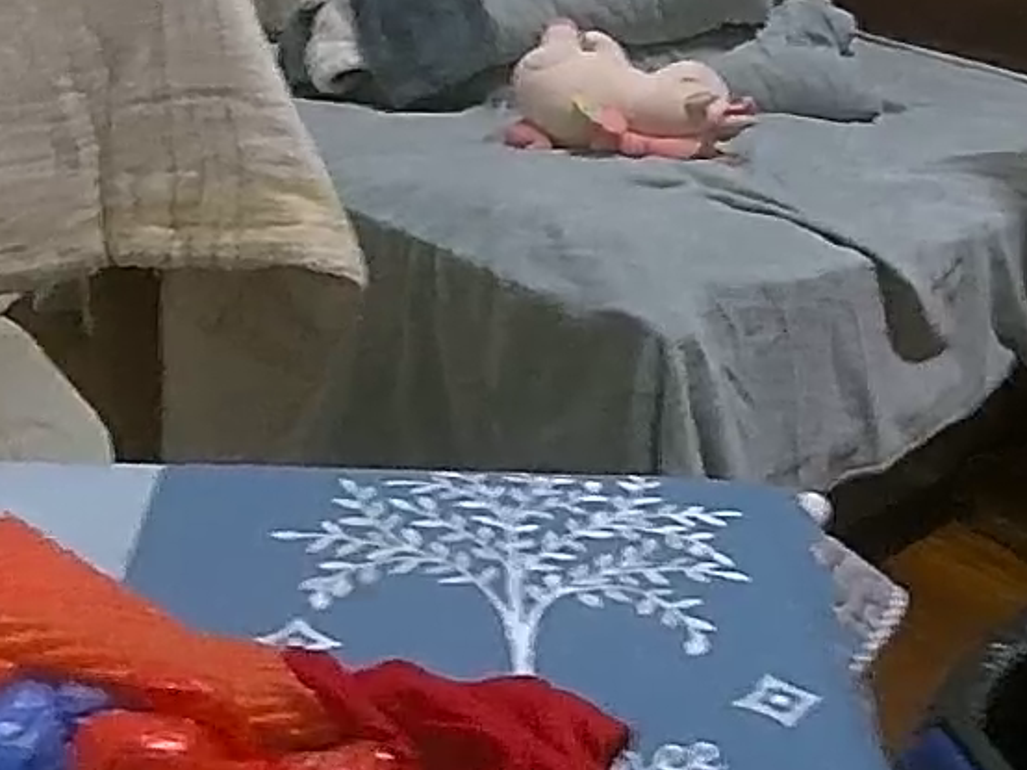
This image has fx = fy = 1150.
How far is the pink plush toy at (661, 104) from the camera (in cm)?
148.4
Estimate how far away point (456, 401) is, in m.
1.196
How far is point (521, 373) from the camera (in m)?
1.096
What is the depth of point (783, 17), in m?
1.805
